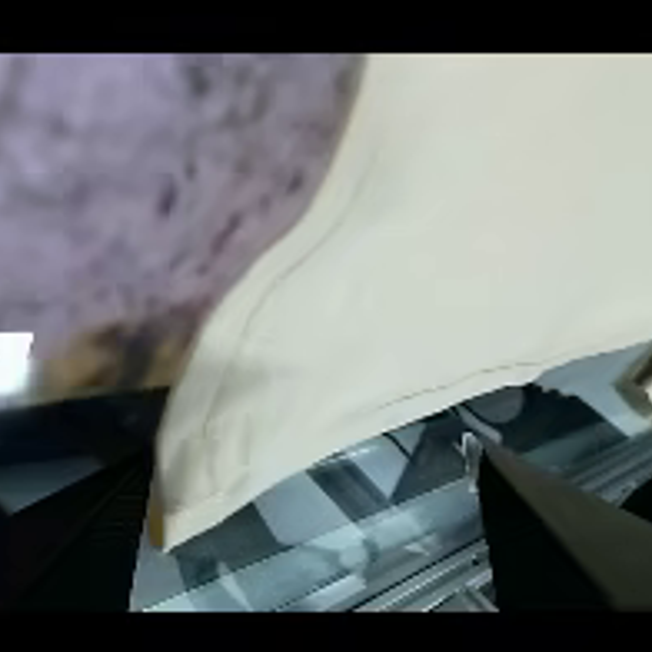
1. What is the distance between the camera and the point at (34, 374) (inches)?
5.2 in from the camera.
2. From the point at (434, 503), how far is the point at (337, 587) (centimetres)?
~5.5 cm
